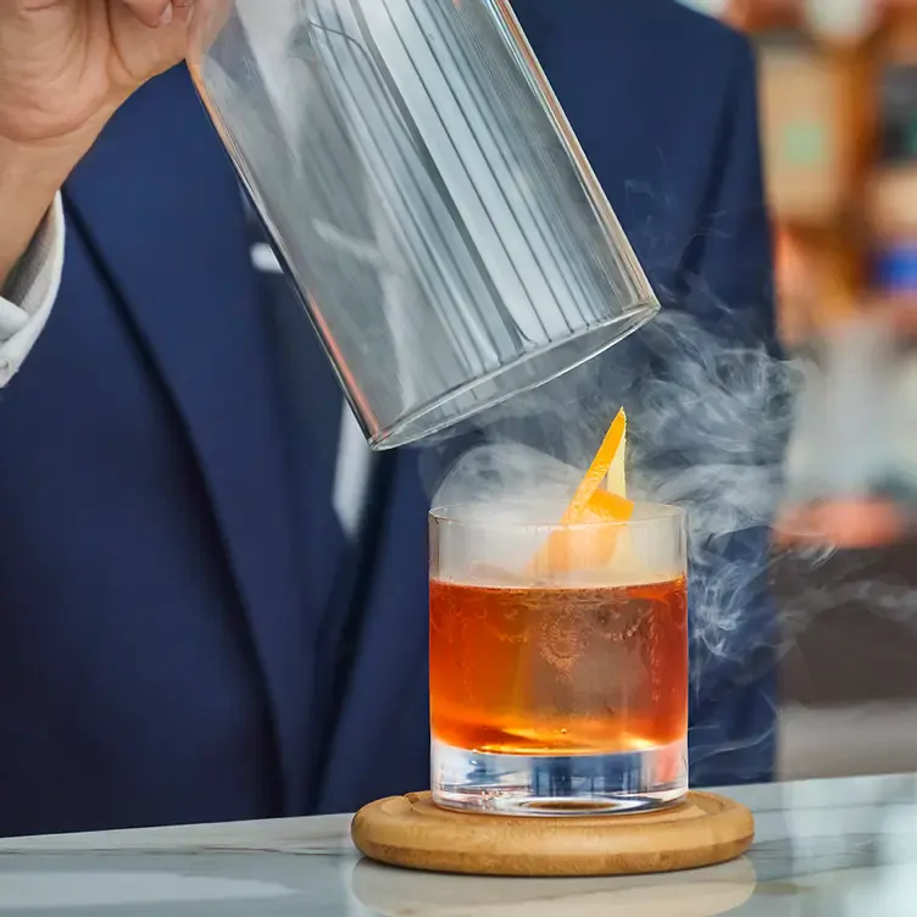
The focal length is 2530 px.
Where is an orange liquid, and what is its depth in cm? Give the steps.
Location: (560, 667)
Edges: (431, 667), (687, 667)
Span in pixels = 687 - 431 = 256 px
Actual span ≈ 8.2 cm
Distance from the camera = focal length · actual span / span in pixels = 2530 · 8.2 / 256 = 81.0 cm
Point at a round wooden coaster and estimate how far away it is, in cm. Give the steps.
Location: (553, 837)
Edges: (355, 840), (754, 833)
Span in pixels = √((754 - 355)² + (840 - 833)²) = 399 px
Actual span ≈ 12.5 cm
Distance from the camera = focal length · actual span / span in pixels = 2530 · 12.5 / 399 = 79.3 cm
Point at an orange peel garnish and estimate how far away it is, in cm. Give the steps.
Location: (587, 511)
Edges: (565, 571), (626, 415)
Span in pixels = √((626 - 565)² + (571 - 415)²) = 168 px
Actual span ≈ 5.4 cm
Distance from the camera = focal length · actual span / span in pixels = 2530 · 5.4 / 168 = 81.3 cm
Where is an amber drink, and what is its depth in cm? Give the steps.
Location: (557, 660)
Edges: (550, 509), (567, 813)
Span in pixels = √((567 - 550)² + (813 - 509)²) = 304 px
Actual span ≈ 9.8 cm
Distance from the camera = focal length · actual span / span in pixels = 2530 · 9.8 / 304 = 81.6 cm
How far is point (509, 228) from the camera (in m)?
0.743
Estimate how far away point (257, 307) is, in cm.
118.4
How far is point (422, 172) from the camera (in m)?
0.742
